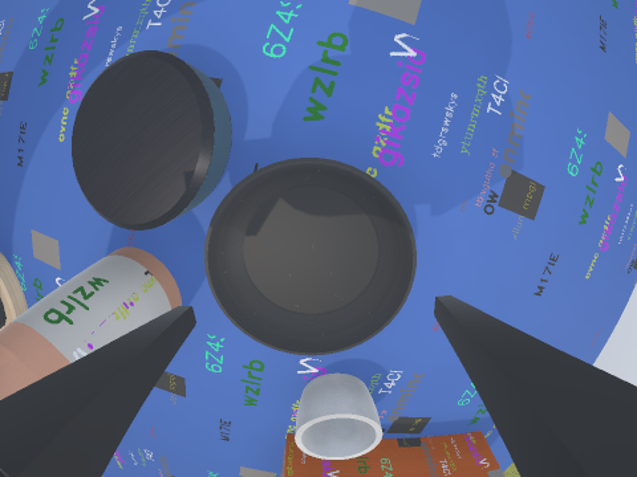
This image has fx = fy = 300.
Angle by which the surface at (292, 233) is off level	0 deg
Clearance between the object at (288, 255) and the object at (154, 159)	1.0 cm
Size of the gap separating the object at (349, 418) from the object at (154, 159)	13.1 cm
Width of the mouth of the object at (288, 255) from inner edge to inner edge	9.7 cm
